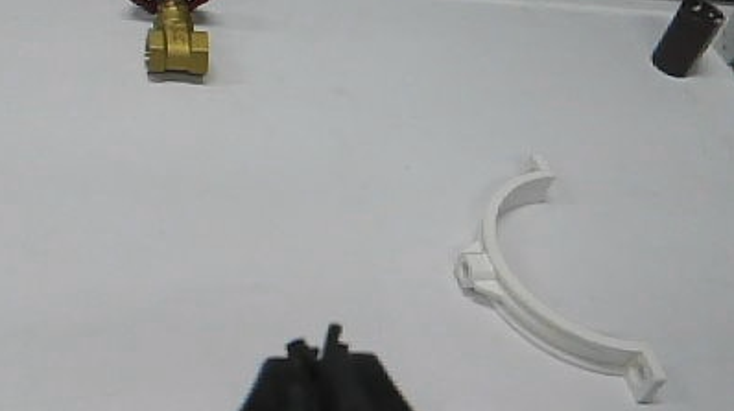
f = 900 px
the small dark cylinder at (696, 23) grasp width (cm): 2.9
